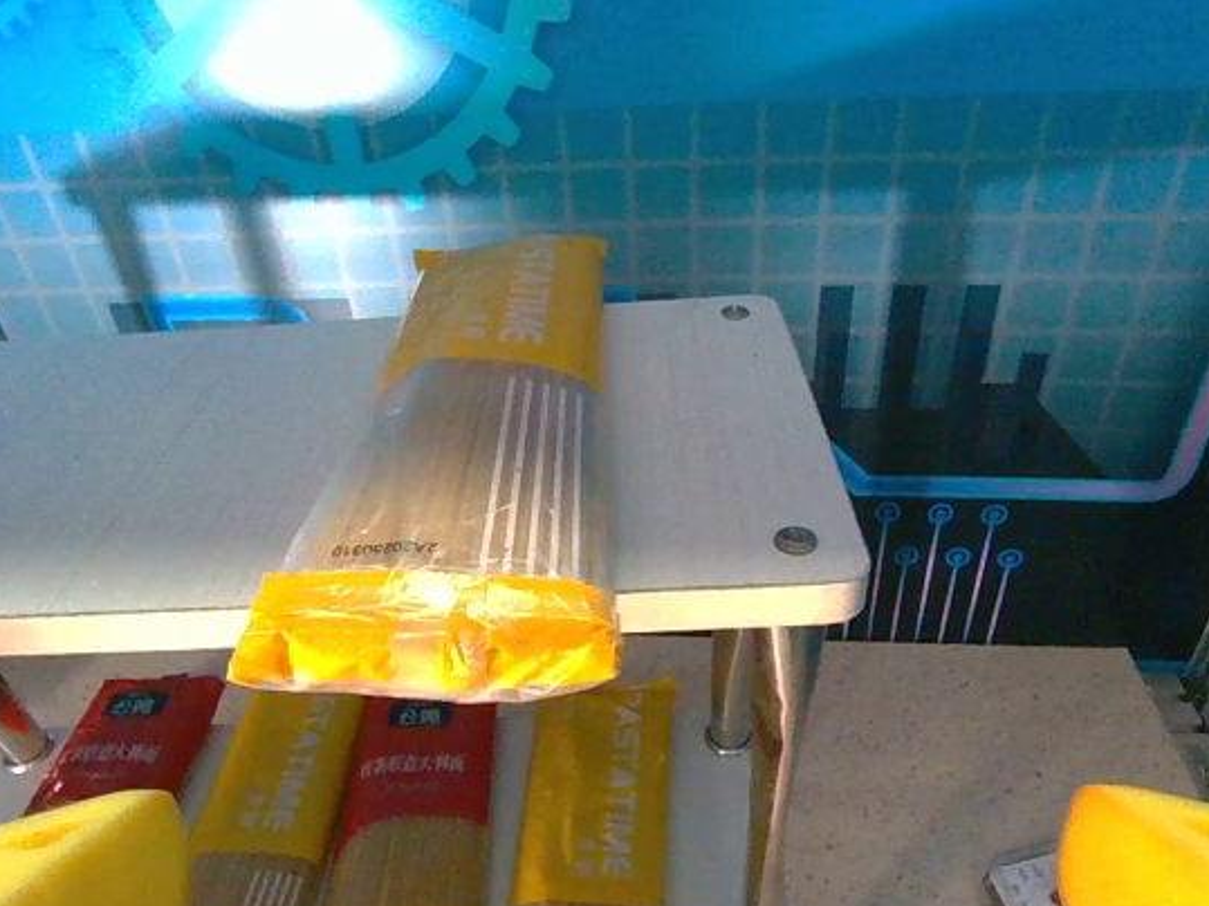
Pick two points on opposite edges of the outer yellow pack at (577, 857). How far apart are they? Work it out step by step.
Actual span ≈ 7.7 cm
Endpoints: (519, 854), (665, 862)
Span in pixels = √((665 - 519)² + (862 - 854)²) = 146 px
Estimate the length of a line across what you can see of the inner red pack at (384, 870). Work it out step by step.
Actual span ≈ 8.7 cm
Endpoints: (329, 864), (485, 883)
Span in pixels = √((485 - 329)² + (883 - 864)²) = 157 px
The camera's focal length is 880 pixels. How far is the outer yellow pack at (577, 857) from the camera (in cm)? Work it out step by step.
Distance = focal length × actual span / span in pixels = 880 × 7.7 / 146 = 46.4 cm
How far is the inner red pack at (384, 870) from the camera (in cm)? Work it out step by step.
Distance = focal length × actual span / span in pixels = 880 × 8.7 / 157 = 48.8 cm
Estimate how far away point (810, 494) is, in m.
0.272
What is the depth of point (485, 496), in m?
0.236
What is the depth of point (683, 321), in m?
0.381
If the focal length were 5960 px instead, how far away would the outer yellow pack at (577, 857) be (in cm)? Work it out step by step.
Distance = focal length × actual span / span in pixels = 5960 × 7.7 / 146 = 314.3 cm
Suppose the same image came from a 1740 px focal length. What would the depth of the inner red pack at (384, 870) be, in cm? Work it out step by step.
Distance = focal length × actual span / span in pixels = 1740 × 8.7 / 157 = 96.4 cm
